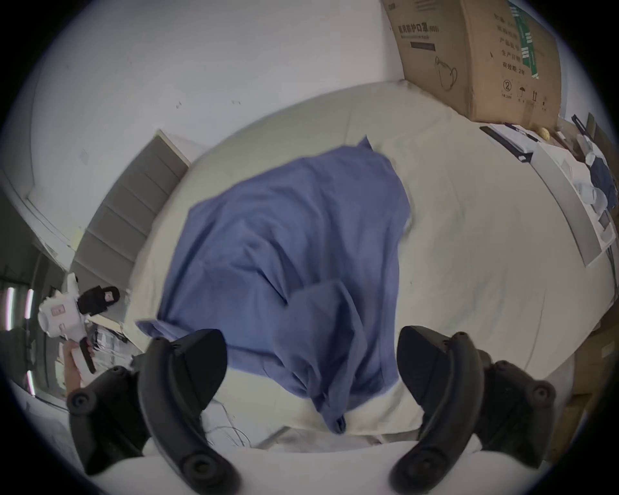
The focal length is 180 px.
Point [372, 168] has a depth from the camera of 0.298 m.
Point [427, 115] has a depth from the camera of 0.359 m.
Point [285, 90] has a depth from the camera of 0.728 m.
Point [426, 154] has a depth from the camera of 0.293 m.
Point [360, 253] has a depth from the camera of 0.211 m.
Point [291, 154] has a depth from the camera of 0.461 m.
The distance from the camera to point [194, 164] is 0.975 m.
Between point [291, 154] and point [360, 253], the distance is 0.378 m.
